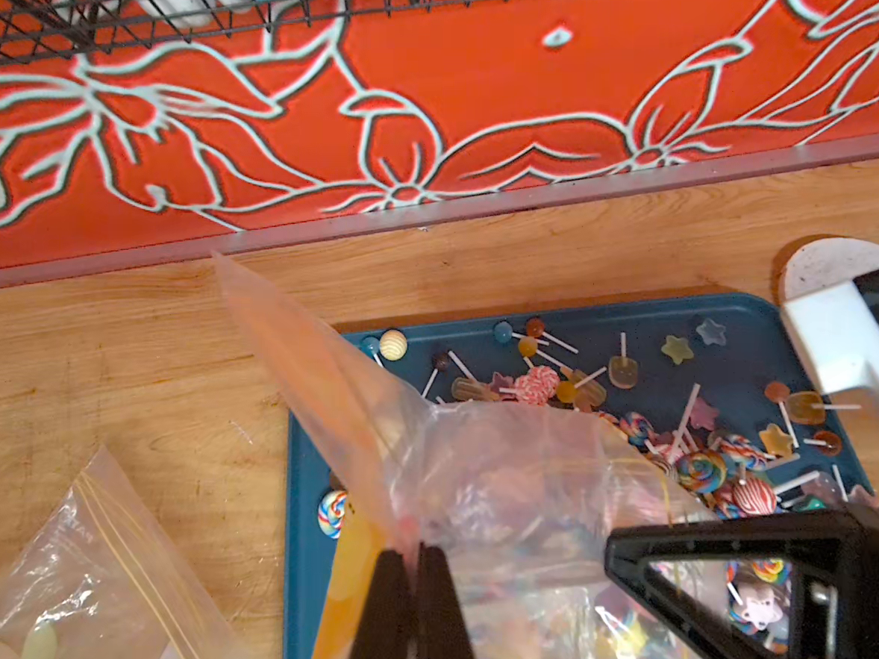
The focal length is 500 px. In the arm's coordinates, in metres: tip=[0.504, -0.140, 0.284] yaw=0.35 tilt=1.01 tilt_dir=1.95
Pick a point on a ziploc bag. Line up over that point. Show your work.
Ziploc bag: at (98, 657)
Spot straight below the gripper: (421, 601)
Gap right in the picture ≈ -0.200 m
Gap up in the picture ≈ -0.029 m
Picture right, in the arm's axes = (cos(yaw), sin(yaw)) = (cos(0.35), sin(0.35)) = (0.939, 0.343)
Picture up, in the arm's axes = (-sin(yaw), cos(yaw)) = (-0.343, 0.939)
Move = gap right × picture right + gap up × picture up = -0.200 × (0.939, 0.343) + (-0.029) × (-0.343, 0.939) = (-0.178, -0.096) m
Goal = tip + move = (0.504, -0.140) + (-0.178, -0.096) = (0.326, -0.236) m
Distance to move = √((-0.178)² + (-0.096)²) = 0.202 m
Already lined up (within 0.02 m)? 0.202 ≥ 0.02, so no
